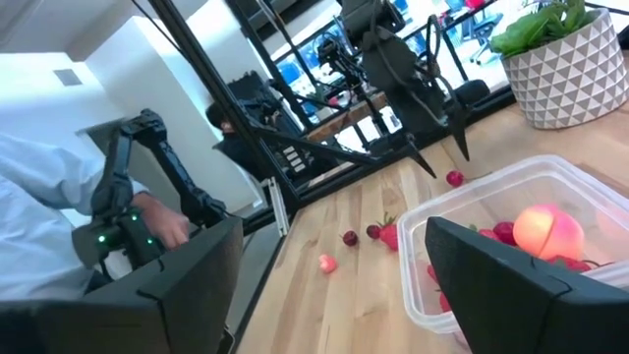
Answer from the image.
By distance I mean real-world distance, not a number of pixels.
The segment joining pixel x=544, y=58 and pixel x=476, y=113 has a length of 0.24 m.
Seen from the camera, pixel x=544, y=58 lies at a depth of 0.44 m.
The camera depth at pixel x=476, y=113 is 0.67 m.
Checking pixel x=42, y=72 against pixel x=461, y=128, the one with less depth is pixel x=461, y=128.
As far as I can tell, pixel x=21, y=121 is 3.19 m from the camera.
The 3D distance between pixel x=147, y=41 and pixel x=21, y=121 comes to 1.51 m.
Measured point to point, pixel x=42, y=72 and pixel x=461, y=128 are 4.52 m apart.
